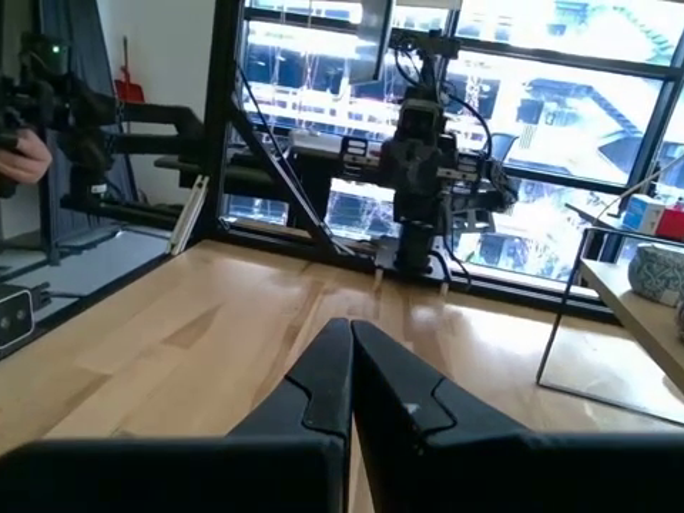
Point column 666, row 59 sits 333 cm from the camera.
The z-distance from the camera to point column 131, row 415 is 35 cm.
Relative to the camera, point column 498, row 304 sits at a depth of 75 cm.
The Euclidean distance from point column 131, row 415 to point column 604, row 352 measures 59 cm.
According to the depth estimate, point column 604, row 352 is 64 cm from the camera.
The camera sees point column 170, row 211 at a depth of 84 cm.
